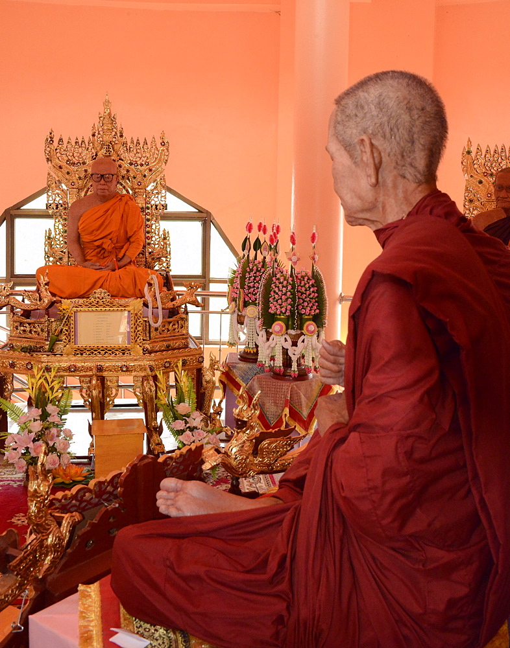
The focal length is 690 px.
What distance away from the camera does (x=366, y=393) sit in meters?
1.26

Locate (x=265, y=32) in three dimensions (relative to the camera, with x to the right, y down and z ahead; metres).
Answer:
(0.12, -3.31, 7.85)

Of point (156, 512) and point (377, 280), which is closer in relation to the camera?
point (377, 280)

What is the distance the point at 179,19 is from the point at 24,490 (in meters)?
6.07

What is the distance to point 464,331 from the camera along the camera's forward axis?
121 cm

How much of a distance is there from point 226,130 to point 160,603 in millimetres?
7084

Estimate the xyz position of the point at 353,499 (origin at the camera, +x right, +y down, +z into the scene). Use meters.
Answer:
(0.18, 0.32, 1.26)

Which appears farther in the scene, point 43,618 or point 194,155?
point 194,155

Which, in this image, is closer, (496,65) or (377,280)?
(377,280)

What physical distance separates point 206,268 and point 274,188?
1.25 metres

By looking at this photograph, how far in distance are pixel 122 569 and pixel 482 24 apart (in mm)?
7863

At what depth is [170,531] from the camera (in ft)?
5.08

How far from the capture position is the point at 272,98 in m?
7.95

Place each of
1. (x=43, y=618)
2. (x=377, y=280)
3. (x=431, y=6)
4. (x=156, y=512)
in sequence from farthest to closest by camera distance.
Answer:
(x=431, y=6) → (x=156, y=512) → (x=43, y=618) → (x=377, y=280)

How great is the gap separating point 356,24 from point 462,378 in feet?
24.2

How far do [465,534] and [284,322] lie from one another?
102 inches

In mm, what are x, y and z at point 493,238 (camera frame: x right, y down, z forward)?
(501, -180, 1453)

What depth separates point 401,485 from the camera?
1218 millimetres

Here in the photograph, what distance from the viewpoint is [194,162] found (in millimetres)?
7934

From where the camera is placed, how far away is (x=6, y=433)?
3551mm

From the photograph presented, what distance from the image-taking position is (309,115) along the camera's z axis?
5.61m

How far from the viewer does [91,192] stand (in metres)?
5.22

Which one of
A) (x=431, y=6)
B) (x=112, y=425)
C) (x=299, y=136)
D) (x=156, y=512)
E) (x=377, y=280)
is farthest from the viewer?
(x=431, y=6)
